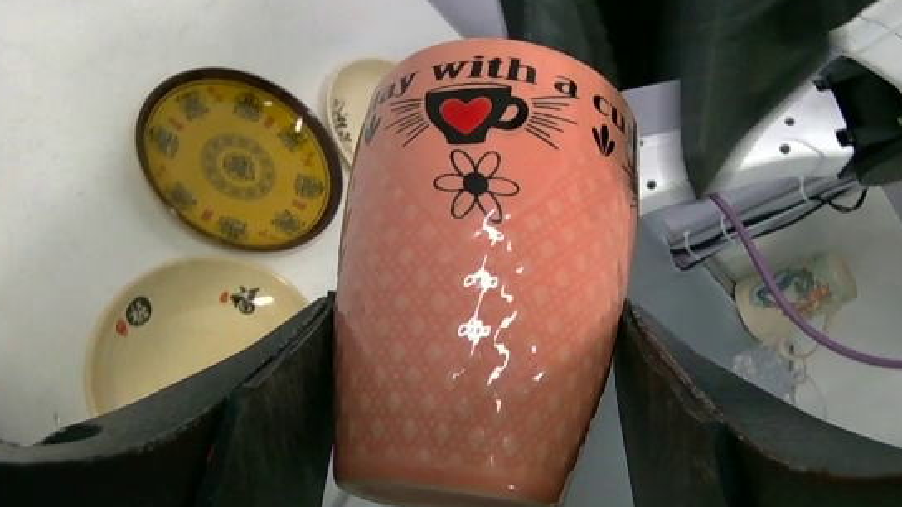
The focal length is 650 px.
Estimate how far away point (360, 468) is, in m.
0.110
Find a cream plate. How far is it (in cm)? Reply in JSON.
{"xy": [350, 86], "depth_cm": 58.2}
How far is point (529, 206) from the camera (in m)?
0.120
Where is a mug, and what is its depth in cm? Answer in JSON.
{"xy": [489, 224], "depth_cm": 11.7}
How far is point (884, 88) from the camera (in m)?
0.453
